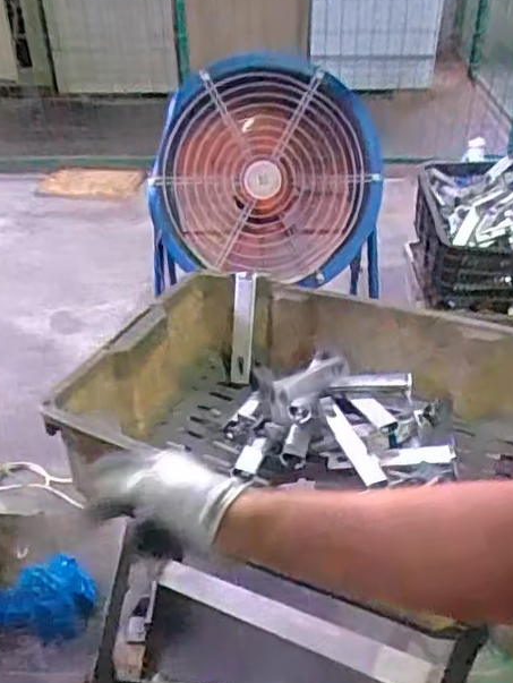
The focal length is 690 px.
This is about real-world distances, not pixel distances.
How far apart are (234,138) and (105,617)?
3.515ft

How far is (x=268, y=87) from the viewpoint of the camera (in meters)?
1.338

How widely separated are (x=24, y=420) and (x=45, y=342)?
39.0cm

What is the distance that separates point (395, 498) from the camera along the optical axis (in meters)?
0.434

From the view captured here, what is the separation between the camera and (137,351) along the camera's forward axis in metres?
0.891

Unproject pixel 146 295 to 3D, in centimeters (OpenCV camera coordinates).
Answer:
(-37.9, -15.7, 239.3)

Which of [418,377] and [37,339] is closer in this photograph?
[418,377]

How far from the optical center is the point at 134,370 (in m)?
0.886

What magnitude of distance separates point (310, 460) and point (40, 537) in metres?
0.402

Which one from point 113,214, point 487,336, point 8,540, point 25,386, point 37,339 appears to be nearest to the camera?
point 8,540

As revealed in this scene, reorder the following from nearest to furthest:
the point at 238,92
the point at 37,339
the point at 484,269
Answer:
1. the point at 238,92
2. the point at 484,269
3. the point at 37,339

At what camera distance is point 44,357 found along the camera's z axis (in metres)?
2.020

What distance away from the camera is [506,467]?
86.9cm

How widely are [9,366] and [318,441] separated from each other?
1.318m

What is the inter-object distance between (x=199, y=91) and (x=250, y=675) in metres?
1.092

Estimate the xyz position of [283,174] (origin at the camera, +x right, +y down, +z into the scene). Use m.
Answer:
(0.051, -0.313, 1.337)

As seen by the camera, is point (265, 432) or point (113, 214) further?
point (113, 214)

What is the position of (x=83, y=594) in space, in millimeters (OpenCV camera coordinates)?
(-136, 197, 520)

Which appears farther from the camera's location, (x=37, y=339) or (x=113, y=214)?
(x=113, y=214)

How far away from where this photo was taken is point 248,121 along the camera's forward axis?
54.28 inches

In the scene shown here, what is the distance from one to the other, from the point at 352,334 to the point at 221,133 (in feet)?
1.991

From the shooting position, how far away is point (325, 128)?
1396 mm

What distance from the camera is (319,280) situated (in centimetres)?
133.1
